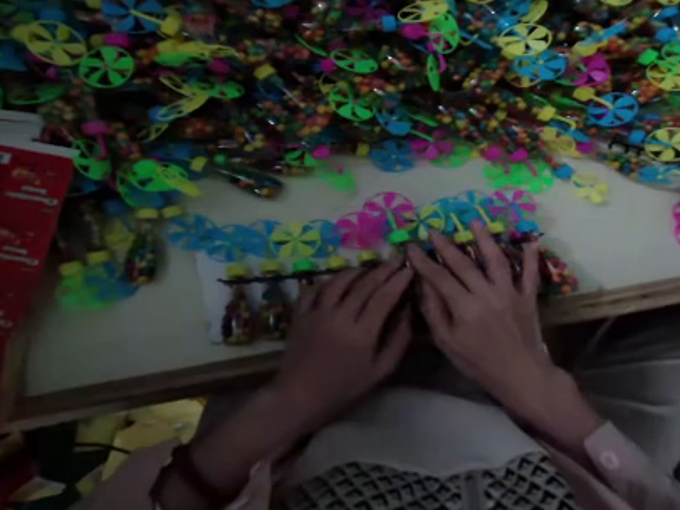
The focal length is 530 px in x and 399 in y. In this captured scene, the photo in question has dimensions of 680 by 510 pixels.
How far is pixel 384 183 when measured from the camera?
492 mm

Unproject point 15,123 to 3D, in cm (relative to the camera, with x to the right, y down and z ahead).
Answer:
(-26.0, -14.1, 43.5)

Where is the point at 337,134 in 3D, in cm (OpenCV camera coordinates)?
(-0.2, -14.2, 45.9)

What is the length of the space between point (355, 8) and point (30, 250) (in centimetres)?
37.6

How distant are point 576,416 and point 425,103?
1.172 ft

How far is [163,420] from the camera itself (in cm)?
114.8

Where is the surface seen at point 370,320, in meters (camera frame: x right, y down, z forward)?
(0.022, 0.057, 0.383)

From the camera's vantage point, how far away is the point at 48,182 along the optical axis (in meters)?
0.430

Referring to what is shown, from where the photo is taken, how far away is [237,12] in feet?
1.333

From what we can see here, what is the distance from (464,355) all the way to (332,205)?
20.4 cm

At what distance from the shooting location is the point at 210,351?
50.3 centimetres

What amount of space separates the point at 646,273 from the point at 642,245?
1.33 inches

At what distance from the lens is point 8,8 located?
404 millimetres

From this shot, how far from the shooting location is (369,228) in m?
0.470

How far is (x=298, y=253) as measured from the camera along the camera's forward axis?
0.470 metres

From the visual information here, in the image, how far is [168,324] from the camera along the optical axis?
0.505 metres

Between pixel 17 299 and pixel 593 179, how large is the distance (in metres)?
0.520

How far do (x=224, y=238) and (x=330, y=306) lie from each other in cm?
13.7
